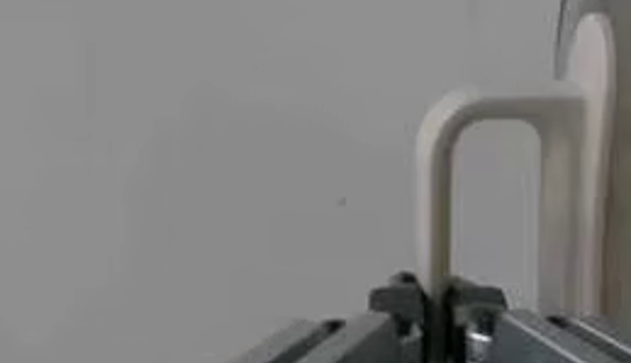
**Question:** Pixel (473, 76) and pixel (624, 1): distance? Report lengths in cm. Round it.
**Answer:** They're about 22 centimetres apart.

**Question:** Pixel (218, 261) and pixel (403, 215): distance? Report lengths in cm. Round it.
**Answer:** They're about 13 centimetres apart.

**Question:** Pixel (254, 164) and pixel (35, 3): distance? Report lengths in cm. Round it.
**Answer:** They're about 18 centimetres apart.

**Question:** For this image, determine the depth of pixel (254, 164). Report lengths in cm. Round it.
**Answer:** 54 centimetres from the camera.

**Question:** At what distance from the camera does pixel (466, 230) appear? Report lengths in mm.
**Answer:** About 535 millimetres.

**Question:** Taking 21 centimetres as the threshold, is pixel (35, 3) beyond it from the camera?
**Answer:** Yes.

